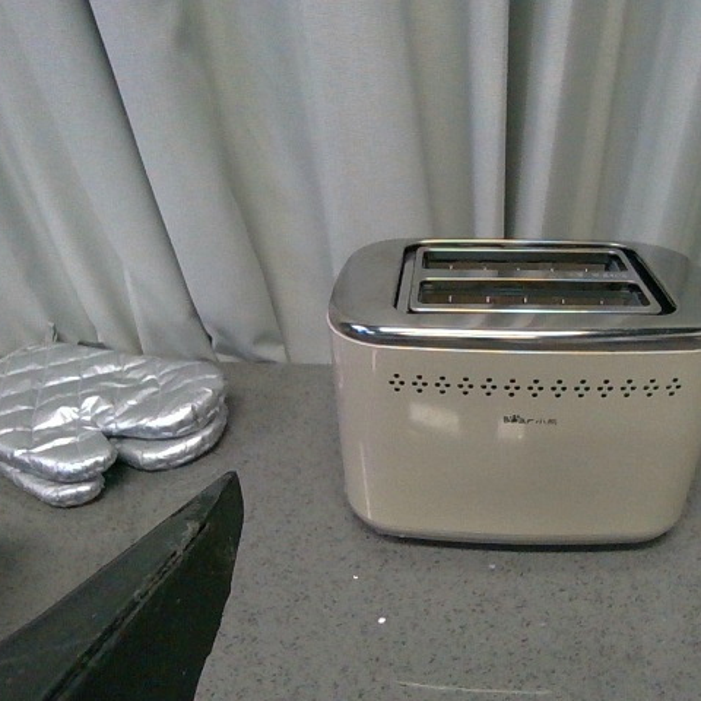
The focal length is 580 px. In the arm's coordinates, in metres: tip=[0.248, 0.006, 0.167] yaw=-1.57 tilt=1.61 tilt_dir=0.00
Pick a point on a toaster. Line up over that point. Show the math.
Toaster: at (527, 386)
Spot straight below the gripper: below the picture
Error right in the picture: about 0.049 m
Error up in the picture: about 0.211 m
Picture right, in the arm's axes = (cos(yaw), sin(yaw)) = (cos(-1.57), sin(-1.57)) = (0.001, -1.000)
Picture up, in the arm's axes = (-sin(yaw), cos(yaw)) = (1.000, 0.001)
Move = error right * picture right + error up * picture up = 0.049 * (0.001, -1.000) + 0.211 * (1.000, 0.001) = (0.211, -0.049) m
Target = tip + move = (0.248, 0.006) + (0.211, -0.049) = (0.459, -0.043) m
Distance to move = sqrt(0.211^2 + (-0.049)^2) = 0.217 m
Lined up to begin with (within 0.02 m)? 0.217 >= 0.02, so no
